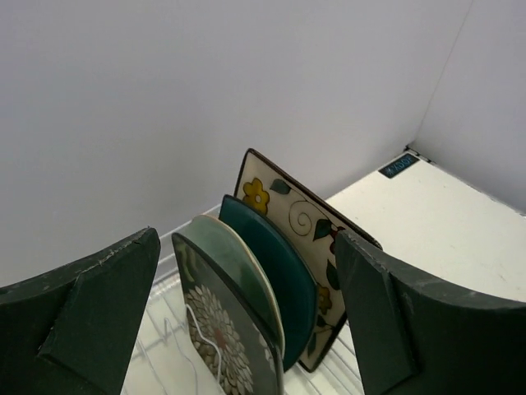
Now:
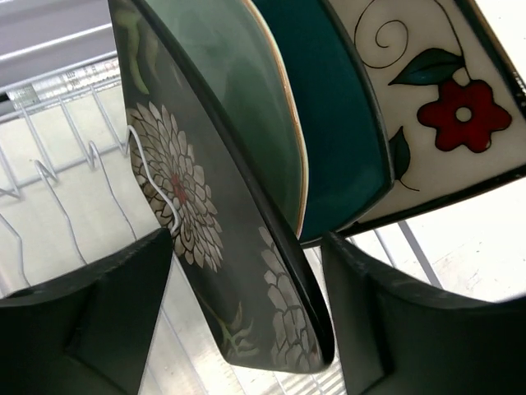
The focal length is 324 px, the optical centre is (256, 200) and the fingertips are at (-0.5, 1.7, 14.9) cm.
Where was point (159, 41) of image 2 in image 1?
[196, 253]
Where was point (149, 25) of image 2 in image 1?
[190, 247]
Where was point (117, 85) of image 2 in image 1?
[176, 289]
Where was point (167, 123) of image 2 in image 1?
[206, 295]
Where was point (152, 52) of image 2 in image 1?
[193, 259]
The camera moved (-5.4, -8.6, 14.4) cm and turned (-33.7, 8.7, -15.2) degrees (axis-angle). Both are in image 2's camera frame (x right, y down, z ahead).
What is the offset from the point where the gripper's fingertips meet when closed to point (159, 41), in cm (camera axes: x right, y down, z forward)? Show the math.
In image 1: (196, 253)
Lens distortion: small, but the parallax is too slight for a reliable depth
Estimated depth: about 13.3 cm
Right of the camera = (x - centre x) * depth / focal length = (159 - 256) * 13.3 / 324 = -4.0 cm
Down from the camera = (y - centre y) * depth / focal length = (41 - 200) * 13.3 / 324 = -6.5 cm
From the fingertips = (right, down, depth) - fingertips = (-4.0, -6.5, 13.3) - (-0.5, 1.7, 14.9) = (-3.5, -8.2, -1.6) cm
Between the fingers? no
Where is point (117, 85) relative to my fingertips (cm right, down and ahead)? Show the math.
In image 1: (176, 289)
Lens distortion: small
With the camera's turn undone = (176, 289) rotated by (33.7, -8.7, 15.2) degrees = (121, 60)
Parallax in y = 60 - 85 = -25 px
Pixels from centre = 60 - 200 = -140 px
Depth = (focal length * move down - pixels from centre * move ahead) / parallax = (324 * (-8.6) - (-140) * 14.4) / (-25) = (-2786.4 - (-2016)) / (-25) = -770.4 / (-25) = 30.8 cm
Right of the camera: about -13.4 cm
Down from the camera: about -11.0 cm
From the fingertips = (right, down, depth) - fingertips = (-13.4, -11.0, 30.8) - (-0.5, 1.7, 14.9) = (-12.9, -12.7, 15.9) cm
Between the fingers? no
